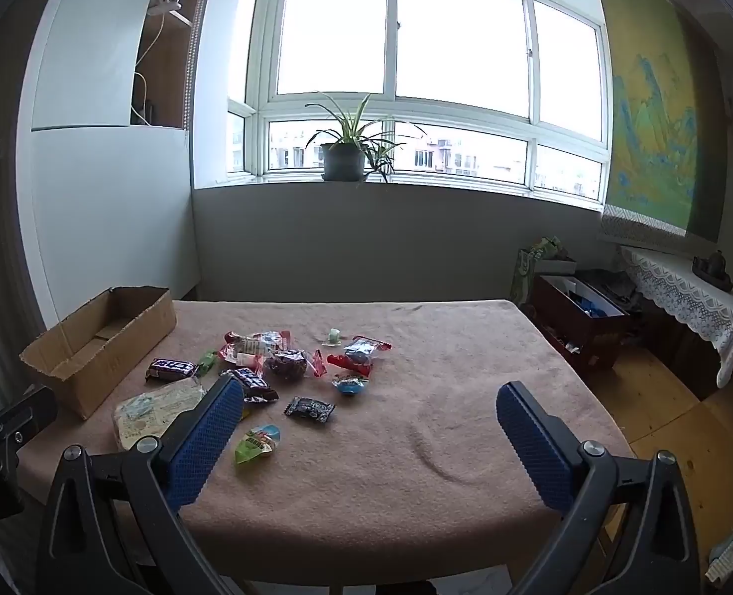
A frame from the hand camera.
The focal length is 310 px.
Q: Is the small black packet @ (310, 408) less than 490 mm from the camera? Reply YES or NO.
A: YES
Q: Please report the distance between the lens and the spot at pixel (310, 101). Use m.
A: 1.388 m
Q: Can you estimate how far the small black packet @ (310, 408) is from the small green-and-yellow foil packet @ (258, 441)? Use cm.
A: 7.2 cm
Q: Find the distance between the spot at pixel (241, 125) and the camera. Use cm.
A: 134.1 cm
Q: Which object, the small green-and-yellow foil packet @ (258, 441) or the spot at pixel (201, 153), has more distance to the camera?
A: the spot at pixel (201, 153)
